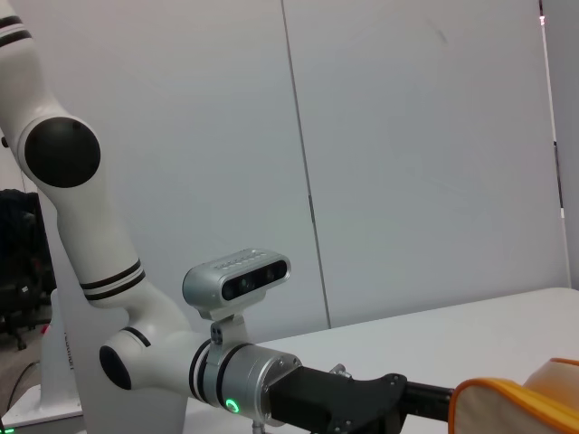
In this picture, how far from the camera is the surface at column 515, row 313? Measure in centimeters. Answer in a sentence. The depth is 83.6 centimeters.
How much further from the lens than the surface at column 55, row 167 is the surface at column 63, row 278? Measure in centimeters. Tell me briefly. Roughly 38.5 centimeters.
Is the surface at column 126, row 281 more in the foreground than the surface at column 393, row 286? True or false? True
From the camera's point of view, which is nearer: the surface at column 51, row 369 or the surface at column 470, row 130? Answer in a sentence. It's the surface at column 470, row 130.
Based on this photo, what's the distance between the surface at column 126, row 281 and the surface at column 470, row 130? Measure in centimeters. Tell me briefly. ~60.7 centimeters
Quick check: how far is the surface at column 51, row 369 from the surface at column 393, row 286? Measure in centimeters. Tell me briefly. Approximately 180.4 centimeters.
